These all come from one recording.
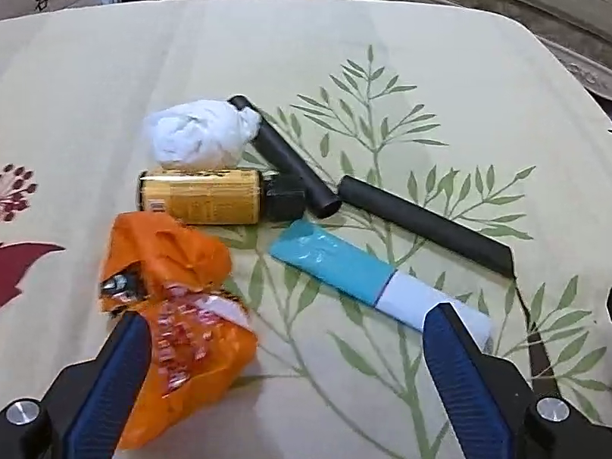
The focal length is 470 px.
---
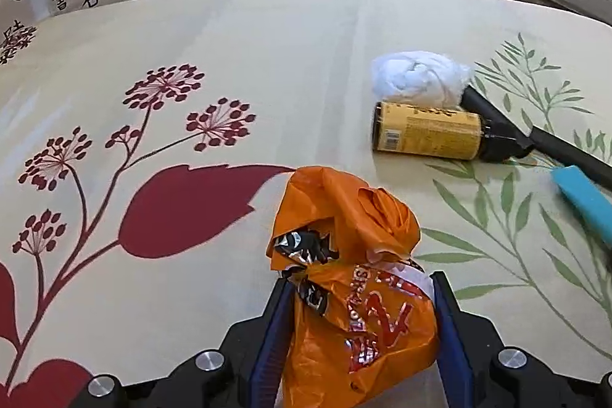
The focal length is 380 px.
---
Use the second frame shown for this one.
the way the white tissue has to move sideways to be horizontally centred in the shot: left.
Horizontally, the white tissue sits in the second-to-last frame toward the left.
